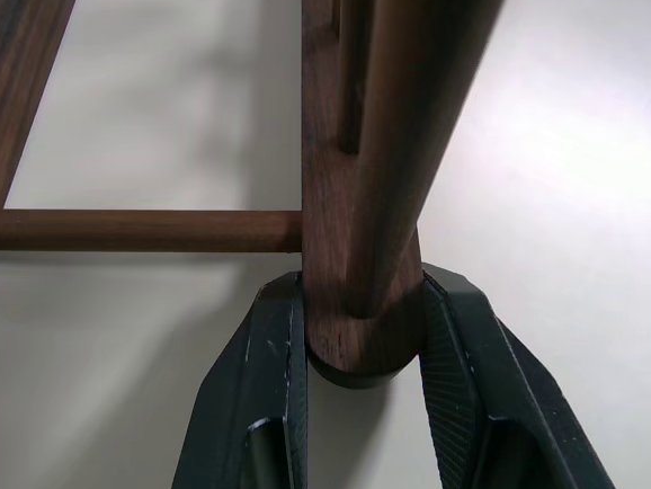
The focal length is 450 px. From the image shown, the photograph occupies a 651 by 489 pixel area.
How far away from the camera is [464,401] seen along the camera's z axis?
0.06 metres

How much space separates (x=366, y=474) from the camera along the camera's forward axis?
0.310 ft

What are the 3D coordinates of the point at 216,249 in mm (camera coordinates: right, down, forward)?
(-26, 1, 106)

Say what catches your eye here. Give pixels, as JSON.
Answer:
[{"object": "rail", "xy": [375, 140]}]

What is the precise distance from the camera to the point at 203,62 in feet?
0.48

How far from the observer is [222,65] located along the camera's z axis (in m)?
0.15

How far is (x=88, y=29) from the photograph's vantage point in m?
0.15

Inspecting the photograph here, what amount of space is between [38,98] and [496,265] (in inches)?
5.84

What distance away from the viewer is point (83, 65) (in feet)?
0.47

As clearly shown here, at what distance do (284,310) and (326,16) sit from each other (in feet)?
0.30

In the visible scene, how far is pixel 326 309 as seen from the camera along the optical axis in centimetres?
8.4

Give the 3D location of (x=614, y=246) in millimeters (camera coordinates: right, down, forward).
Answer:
(84, 1, 129)

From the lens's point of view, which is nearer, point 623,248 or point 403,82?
point 403,82

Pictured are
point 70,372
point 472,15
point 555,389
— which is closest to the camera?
point 472,15

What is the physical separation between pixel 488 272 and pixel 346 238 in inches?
1.96

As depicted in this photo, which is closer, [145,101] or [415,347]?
[415,347]

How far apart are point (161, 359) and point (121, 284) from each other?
0.88 inches

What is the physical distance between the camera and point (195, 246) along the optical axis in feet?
0.35
